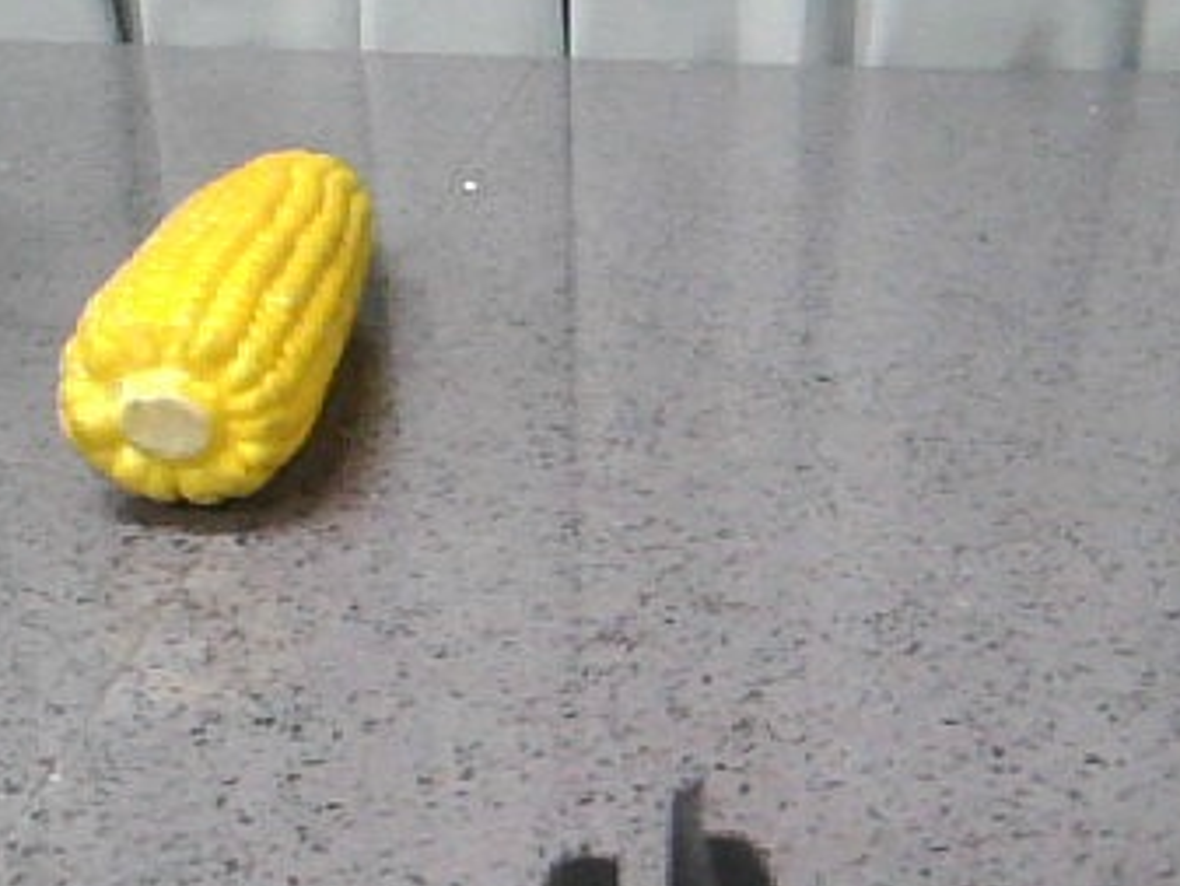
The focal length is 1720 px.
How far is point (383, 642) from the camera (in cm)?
31.1
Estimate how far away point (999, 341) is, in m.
0.447
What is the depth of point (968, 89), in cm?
70.0
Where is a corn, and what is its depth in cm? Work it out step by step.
Location: (204, 348)
Opposite edges: (123, 270), (330, 373)
Size in the image = √((330 - 123)² + (373 - 270)²) = 231 px
Real size ≈ 4.6 cm
Distance = focal length × real size / size in the image = 1720 × 4.6 / 231 = 34.3 cm
